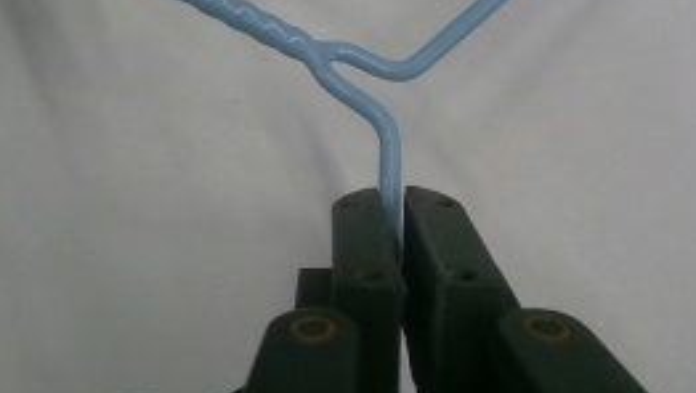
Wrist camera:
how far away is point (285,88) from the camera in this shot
From where the picture was taken, point (285,88) is about 15.2 cm away.

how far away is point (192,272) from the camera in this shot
From where the picture was taken, point (192,272) is about 13.9 cm away.

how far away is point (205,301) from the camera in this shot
From where the picture was taken, point (205,301) is about 13.8 cm away.

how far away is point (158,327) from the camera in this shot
From where the picture was taken, point (158,327) is about 13.6 cm away.

